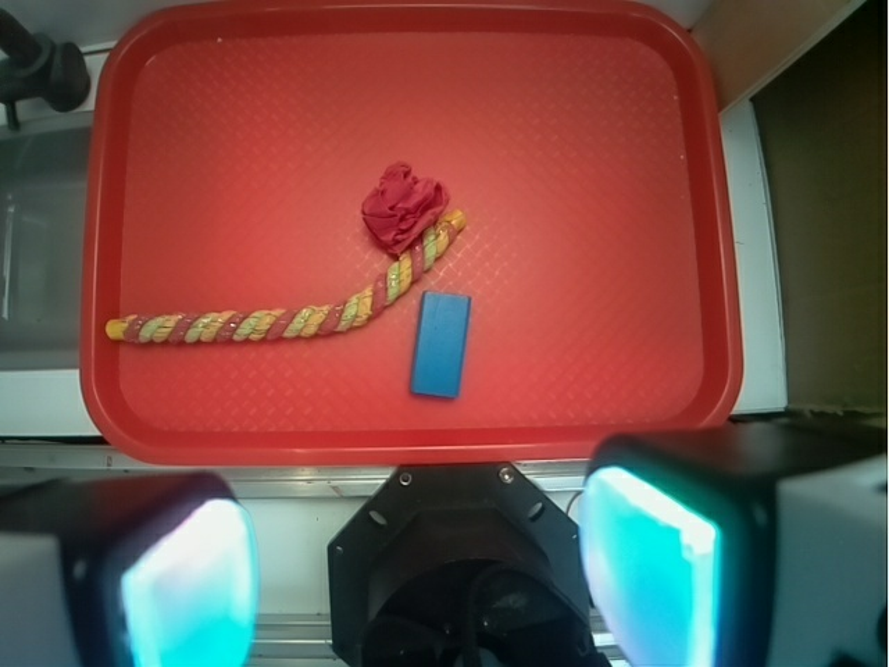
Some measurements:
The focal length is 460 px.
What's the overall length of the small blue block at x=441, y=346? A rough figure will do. I'd say 6 centimeters.
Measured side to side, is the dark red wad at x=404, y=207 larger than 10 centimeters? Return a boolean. false
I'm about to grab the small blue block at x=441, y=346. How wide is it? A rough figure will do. It measures about 3 centimeters.
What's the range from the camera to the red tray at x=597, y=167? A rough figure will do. I'd say 29 centimeters.
